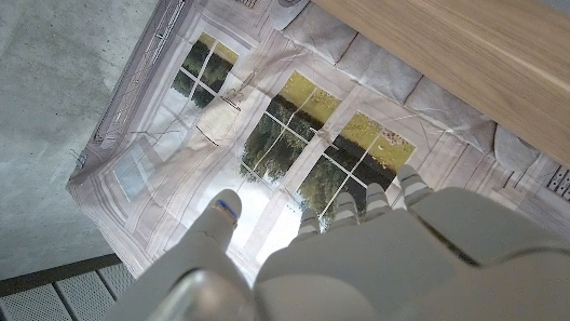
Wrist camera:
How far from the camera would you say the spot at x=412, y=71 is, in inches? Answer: Maybe 20.6 inches.
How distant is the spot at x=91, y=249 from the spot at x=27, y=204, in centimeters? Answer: My estimate is 49.0 centimeters.
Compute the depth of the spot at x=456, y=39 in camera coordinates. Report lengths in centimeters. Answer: Somewhere near 37.4 centimeters.
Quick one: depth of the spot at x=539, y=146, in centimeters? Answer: 41.8 centimeters.
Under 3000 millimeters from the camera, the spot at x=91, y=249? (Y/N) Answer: Y
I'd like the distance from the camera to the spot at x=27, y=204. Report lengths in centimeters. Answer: Roughly 102.6 centimeters from the viewpoint.
